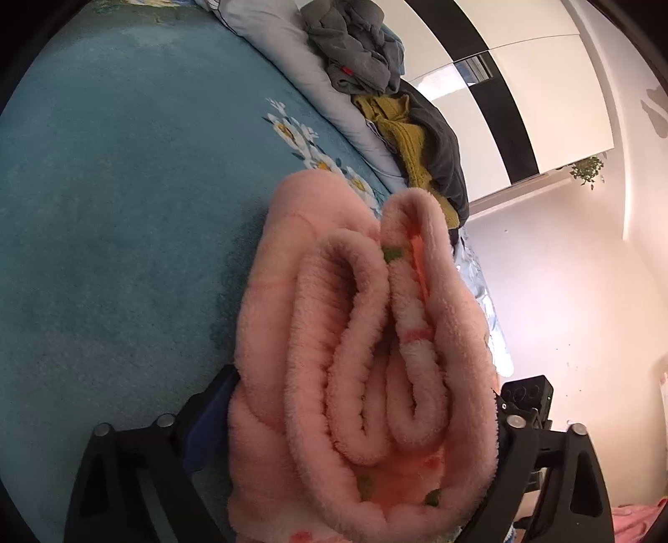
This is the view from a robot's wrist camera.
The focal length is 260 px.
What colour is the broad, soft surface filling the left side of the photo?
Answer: It is a teal-blue colour.
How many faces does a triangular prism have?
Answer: Five faces
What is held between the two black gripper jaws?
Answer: A folded, fluffy pink cloth is between the jaws.
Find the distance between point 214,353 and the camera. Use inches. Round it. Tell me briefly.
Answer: I'd say 4 inches.
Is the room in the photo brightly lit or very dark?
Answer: The room is brightly lit, with pale walls clearly visible.
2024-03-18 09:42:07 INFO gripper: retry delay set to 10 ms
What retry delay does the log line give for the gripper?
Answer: The retry delay was set to 10 ms.
